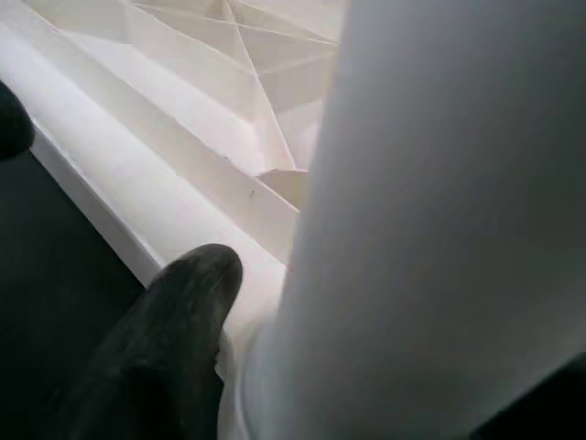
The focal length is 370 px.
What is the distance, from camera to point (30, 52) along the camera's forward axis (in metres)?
0.218

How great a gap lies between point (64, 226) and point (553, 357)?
0.164 metres

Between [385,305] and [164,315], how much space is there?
3.8 cm

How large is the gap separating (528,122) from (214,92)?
0.217 m

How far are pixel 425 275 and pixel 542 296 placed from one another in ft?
0.052

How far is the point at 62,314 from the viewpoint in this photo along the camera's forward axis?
0.127m

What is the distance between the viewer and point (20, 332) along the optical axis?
119mm

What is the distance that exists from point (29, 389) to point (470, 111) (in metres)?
0.131

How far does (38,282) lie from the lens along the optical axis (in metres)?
0.134

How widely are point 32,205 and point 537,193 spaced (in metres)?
0.178

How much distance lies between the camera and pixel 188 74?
0.819ft

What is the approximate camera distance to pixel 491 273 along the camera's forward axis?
51 mm

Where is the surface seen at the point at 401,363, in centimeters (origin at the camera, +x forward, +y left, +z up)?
(6.3, -1.9, -2.5)

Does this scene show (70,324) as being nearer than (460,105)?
No

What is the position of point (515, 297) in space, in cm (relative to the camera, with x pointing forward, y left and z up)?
(5.3, -3.2, -1.2)

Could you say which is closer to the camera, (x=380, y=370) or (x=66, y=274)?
(x=380, y=370)

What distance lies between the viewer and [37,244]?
14.5cm

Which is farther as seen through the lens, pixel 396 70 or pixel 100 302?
pixel 100 302

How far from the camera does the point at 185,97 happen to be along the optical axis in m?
0.231

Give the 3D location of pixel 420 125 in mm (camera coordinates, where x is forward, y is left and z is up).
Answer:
(51, -18, 12)

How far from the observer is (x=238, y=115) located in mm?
225
